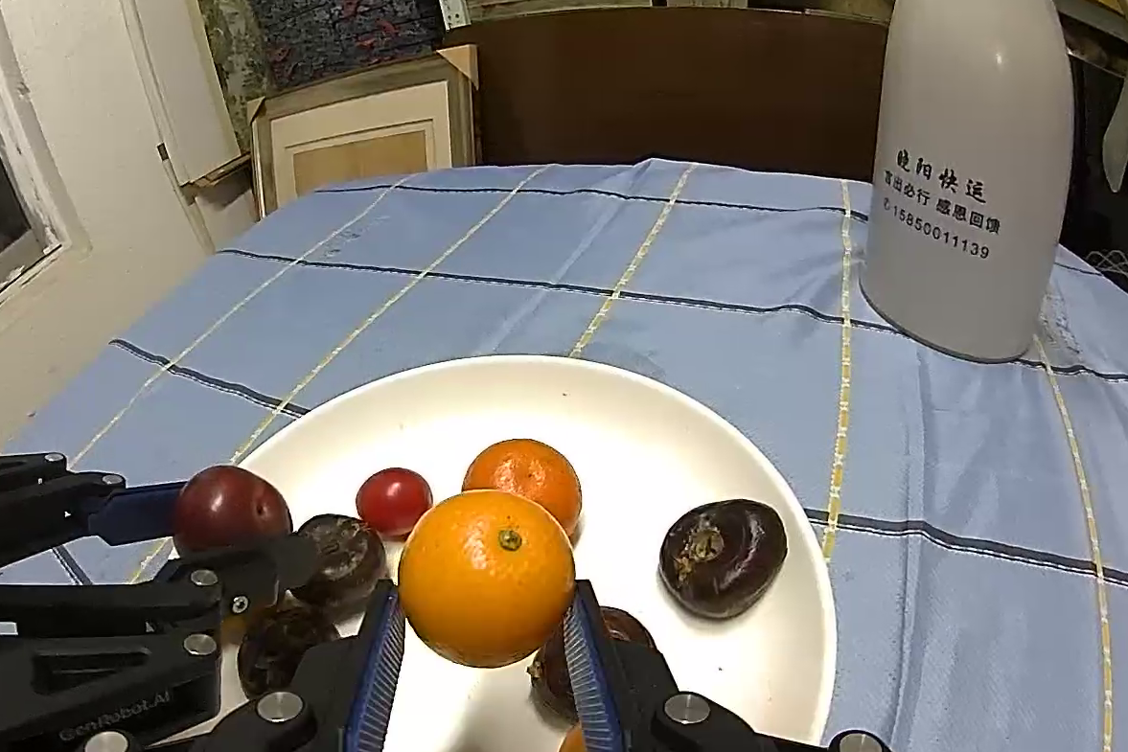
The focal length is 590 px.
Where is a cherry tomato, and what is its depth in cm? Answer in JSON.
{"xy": [394, 502], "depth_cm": 23.5}
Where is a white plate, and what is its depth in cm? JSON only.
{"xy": [761, 467], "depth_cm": 20.7}
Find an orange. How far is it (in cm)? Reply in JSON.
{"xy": [488, 577], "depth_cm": 10.3}
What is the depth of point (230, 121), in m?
1.28
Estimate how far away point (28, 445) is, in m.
0.39
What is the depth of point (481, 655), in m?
0.11
